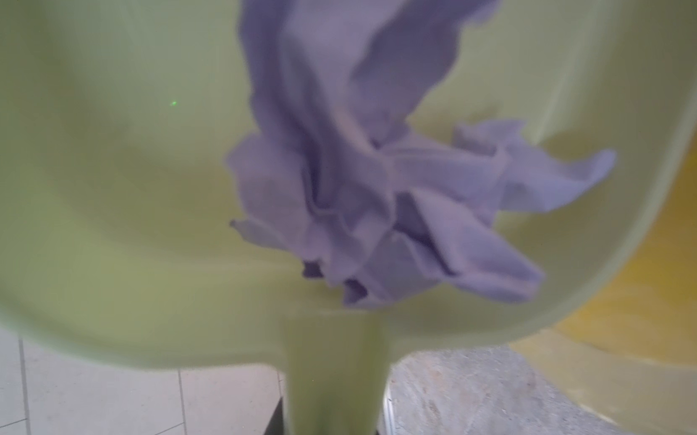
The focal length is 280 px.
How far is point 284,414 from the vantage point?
0.200 ft

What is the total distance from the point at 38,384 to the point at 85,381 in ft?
0.117

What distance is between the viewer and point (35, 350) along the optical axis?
22.1 cm

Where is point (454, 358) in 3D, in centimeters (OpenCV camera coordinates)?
(14.2, 18.0, 38.5)

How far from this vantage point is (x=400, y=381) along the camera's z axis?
44.1 cm

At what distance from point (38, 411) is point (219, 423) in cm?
18.2

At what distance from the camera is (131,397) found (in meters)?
0.265

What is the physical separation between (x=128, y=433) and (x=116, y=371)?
64mm

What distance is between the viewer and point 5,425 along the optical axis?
0.196 metres

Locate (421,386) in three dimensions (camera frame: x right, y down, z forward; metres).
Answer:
(0.108, 0.239, 0.417)

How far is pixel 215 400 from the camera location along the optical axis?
32.4 cm

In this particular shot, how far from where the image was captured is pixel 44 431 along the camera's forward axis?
21.3 centimetres

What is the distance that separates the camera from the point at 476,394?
364 millimetres

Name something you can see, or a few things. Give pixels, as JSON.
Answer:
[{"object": "lavender paper scrap", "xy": [362, 175]}, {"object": "pale green dustpan", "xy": [100, 197]}]
